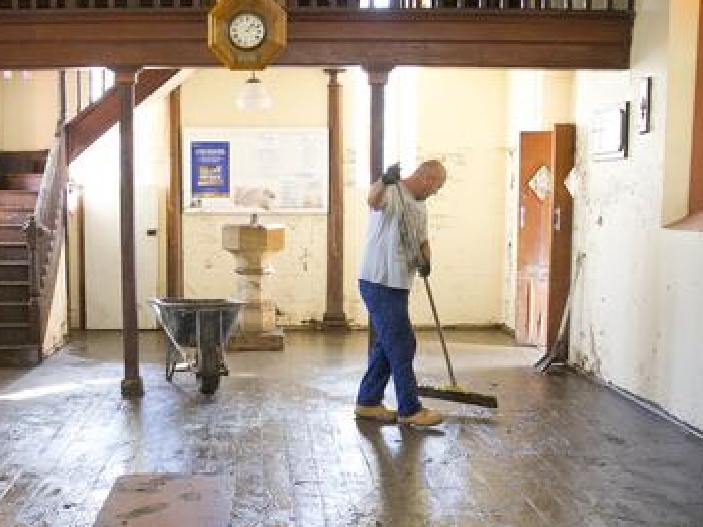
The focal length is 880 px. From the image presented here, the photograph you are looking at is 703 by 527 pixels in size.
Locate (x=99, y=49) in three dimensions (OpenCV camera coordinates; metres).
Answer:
(-1.93, -1.65, 6.57)

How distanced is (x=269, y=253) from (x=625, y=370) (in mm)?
3514

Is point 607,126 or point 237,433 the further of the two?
point 607,126

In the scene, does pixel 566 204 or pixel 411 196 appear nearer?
pixel 411 196

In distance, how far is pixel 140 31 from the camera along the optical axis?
659cm

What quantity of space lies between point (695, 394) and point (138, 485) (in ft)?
11.7

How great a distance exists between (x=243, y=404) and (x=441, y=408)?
141 centimetres

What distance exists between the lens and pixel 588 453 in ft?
17.9

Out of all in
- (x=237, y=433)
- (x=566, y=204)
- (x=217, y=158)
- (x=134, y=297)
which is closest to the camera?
(x=237, y=433)

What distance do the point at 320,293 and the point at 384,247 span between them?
4.49m

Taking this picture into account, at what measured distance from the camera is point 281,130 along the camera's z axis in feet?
32.6

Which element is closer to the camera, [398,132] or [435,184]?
[435,184]

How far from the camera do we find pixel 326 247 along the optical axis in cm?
1010

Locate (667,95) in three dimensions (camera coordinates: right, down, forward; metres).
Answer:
(2.16, -1.16, 6.39)

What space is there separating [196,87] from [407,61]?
3.69 m

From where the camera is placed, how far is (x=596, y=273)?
7.62m

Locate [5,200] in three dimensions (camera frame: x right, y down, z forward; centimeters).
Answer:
(-366, -66, 896)

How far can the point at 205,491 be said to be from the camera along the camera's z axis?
4.48 metres

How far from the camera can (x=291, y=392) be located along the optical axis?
6.80 meters

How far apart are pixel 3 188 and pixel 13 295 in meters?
1.83

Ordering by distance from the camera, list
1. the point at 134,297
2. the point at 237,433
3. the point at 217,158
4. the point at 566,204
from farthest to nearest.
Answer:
the point at 217,158 → the point at 566,204 → the point at 134,297 → the point at 237,433

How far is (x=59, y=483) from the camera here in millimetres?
4556

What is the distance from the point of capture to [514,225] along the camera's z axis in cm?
980
